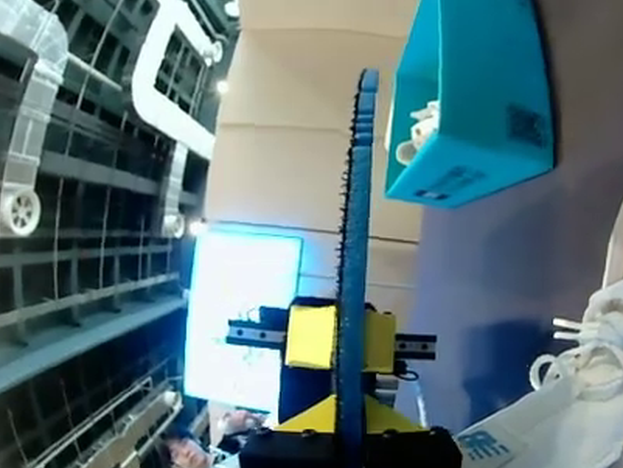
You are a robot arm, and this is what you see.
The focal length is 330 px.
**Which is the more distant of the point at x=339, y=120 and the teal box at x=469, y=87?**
the point at x=339, y=120

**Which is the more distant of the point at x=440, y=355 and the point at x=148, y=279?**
the point at x=148, y=279

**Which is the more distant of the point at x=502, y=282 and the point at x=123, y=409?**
the point at x=123, y=409

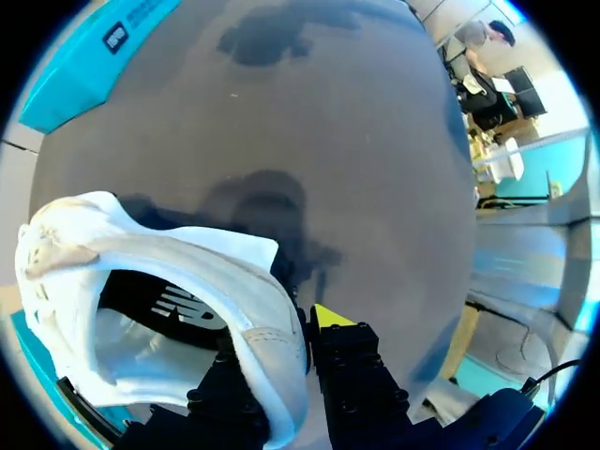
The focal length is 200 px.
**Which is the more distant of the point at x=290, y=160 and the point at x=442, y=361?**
the point at x=442, y=361

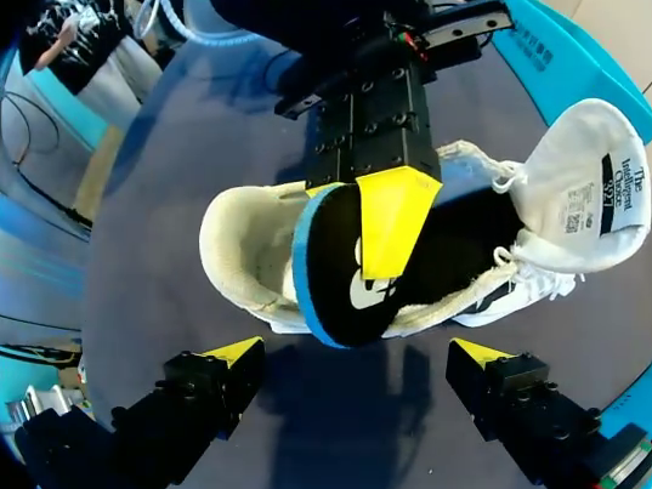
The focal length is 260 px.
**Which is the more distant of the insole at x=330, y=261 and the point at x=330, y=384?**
the point at x=330, y=384

